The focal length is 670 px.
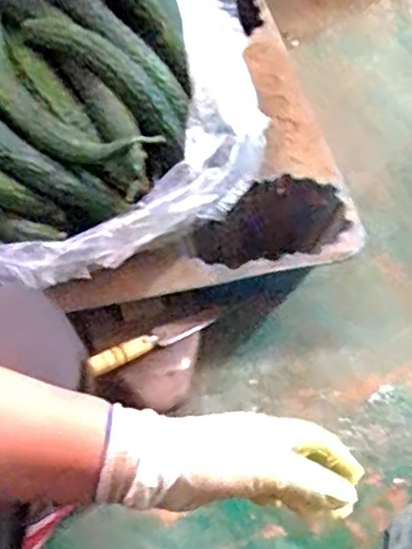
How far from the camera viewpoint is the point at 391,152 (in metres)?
1.175

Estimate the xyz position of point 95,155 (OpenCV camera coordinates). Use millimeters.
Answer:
(-114, -121, 696)

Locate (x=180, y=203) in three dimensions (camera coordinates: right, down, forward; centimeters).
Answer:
(-2.7, -7.3, 70.7)

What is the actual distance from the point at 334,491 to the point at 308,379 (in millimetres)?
561

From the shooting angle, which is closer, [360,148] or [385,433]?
[385,433]

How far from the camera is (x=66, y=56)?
0.723m

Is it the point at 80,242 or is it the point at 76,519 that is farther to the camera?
the point at 76,519

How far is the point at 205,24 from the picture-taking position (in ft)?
2.638

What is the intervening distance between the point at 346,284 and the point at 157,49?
0.454m

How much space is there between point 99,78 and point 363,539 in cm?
62.3

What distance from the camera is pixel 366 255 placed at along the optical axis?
1.051 metres

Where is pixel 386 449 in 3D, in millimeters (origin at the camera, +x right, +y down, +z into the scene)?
(237, 231, 884)

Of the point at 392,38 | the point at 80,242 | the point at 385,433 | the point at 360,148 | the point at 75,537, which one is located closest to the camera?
the point at 80,242

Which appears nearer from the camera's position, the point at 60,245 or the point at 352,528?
the point at 60,245

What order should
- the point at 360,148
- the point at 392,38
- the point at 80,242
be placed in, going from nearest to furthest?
the point at 80,242, the point at 360,148, the point at 392,38

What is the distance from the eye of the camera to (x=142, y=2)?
2.485 ft

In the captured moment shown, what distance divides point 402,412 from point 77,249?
0.514 metres

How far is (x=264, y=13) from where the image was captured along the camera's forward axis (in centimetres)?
115.0

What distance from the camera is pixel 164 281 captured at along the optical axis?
84.0 centimetres

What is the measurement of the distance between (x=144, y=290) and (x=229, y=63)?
0.282m

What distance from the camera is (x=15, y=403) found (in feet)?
1.171

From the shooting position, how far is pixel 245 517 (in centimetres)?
81.2

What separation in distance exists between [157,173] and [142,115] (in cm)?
6.2
